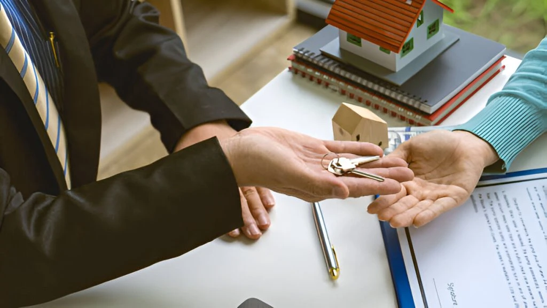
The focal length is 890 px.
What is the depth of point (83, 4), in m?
1.238
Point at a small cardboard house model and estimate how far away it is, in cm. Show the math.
Pixel: (359, 125)
Edges: (333, 116), (387, 135)
Apparent size = sqrt((387 - 333)**2 + (135 - 116)**2) = 57 px
True size ~ 6.9 cm
Depth = focal length * true size / apparent size = 890 * 6.9 / 57 = 107.7 cm
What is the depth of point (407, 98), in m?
1.129
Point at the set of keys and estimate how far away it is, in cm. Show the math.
Pixel: (352, 167)
Edges: (328, 164), (383, 178)
Apparent size = sqrt((383 - 328)**2 + (178 - 164)**2) = 57 px
True size ~ 6.2 cm
Depth = focal length * true size / apparent size = 890 * 6.2 / 57 = 96.8 cm
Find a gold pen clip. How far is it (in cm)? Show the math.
Pixel: (337, 268)
Edges: (333, 245), (335, 279)
Apparent size = sqrt((335 - 333)**2 + (279 - 245)**2) = 34 px
True size ~ 3.8 cm
Depth = focal length * true size / apparent size = 890 * 3.8 / 34 = 99.5 cm
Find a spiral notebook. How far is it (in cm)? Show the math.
Pixel: (424, 81)
Edges: (294, 54), (491, 66)
Apparent size = sqrt((491 - 294)**2 + (66 - 54)**2) = 197 px
True size ~ 25.6 cm
Depth = focal length * true size / apparent size = 890 * 25.6 / 197 = 115.7 cm
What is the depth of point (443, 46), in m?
1.189
